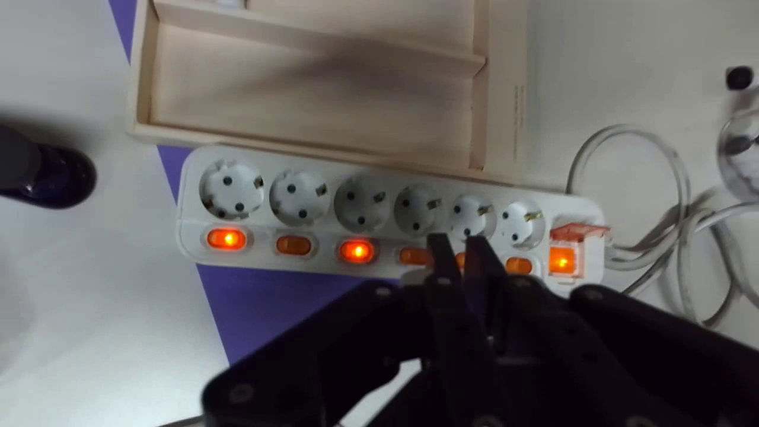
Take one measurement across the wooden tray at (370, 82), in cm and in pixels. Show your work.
True span ≈ 28.4 cm
Edge pixels: (131, 78), (524, 91)
Apparent span = √((524 - 131)² + (91 - 78)²) = 393 px
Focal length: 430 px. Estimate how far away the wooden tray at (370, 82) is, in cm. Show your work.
Distance from the camera = focal length × true span / apparent span = 430 × 28.4 / 393 = 31.1 cm
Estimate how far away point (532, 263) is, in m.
0.332
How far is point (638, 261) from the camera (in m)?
0.391
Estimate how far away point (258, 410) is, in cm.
8.0
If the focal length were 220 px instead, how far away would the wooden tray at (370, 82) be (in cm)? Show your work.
Distance from the camera = focal length × true span / apparent span = 220 × 28.4 / 393 = 15.9 cm
